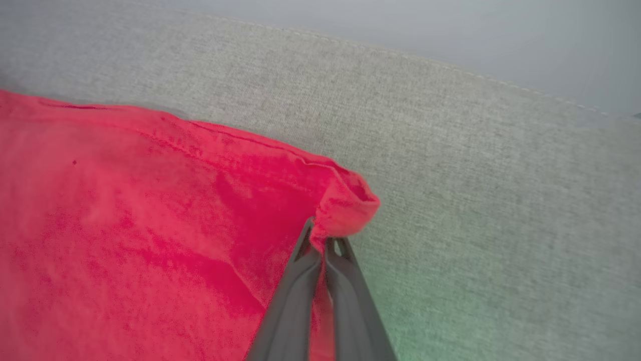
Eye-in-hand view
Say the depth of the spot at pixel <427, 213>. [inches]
Approximately 4.8 inches.

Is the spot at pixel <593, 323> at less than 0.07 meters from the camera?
No.

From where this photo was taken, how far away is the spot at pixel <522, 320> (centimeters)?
Approximately 10.8 centimeters.

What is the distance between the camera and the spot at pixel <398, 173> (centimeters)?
Approximately 12.9 centimeters.

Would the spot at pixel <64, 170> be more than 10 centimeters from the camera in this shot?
Yes.

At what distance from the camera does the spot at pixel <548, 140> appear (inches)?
Approximately 5.0 inches.

